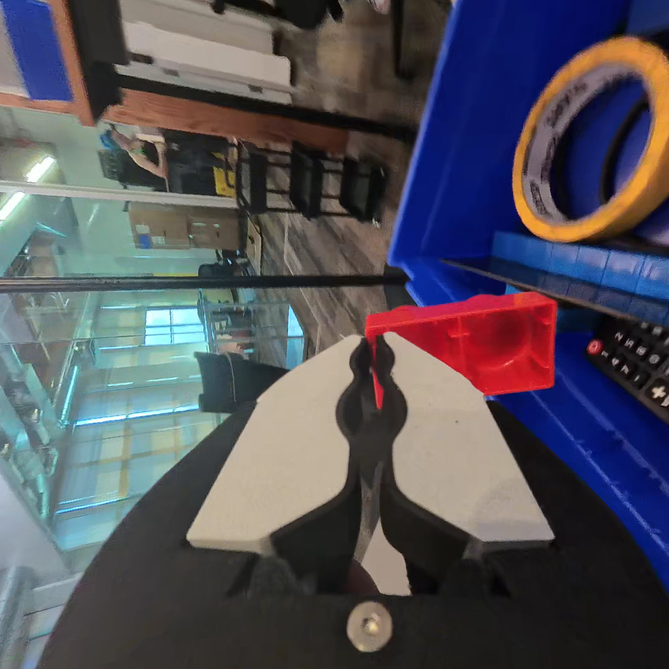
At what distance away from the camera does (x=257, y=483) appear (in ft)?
0.238

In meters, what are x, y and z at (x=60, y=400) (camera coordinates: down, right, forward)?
(0.901, -3.517, 5.198)

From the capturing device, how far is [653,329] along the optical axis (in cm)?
17.3

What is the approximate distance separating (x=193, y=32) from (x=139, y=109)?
6.106 ft

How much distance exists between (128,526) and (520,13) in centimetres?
28.7

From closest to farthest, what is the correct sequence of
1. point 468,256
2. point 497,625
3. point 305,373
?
point 497,625 < point 305,373 < point 468,256

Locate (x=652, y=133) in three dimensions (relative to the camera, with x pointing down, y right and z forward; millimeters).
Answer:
(-98, 157, 176)

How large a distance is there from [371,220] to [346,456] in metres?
2.071

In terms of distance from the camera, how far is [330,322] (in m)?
3.000

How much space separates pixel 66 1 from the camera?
101.1 cm

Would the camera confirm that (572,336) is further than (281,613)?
Yes

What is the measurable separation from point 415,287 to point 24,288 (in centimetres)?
146.3

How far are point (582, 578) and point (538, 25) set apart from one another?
27.7 centimetres

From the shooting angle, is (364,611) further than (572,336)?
No

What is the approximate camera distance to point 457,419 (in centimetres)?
8.4

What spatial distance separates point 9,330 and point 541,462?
4751 mm

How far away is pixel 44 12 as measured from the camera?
1044 mm

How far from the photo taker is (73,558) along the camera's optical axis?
13.168 ft

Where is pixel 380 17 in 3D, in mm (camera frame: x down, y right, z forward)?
(-1518, 243, 1938)

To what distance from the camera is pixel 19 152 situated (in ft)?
12.845

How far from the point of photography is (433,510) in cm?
6.3

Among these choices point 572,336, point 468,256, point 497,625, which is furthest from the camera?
point 468,256
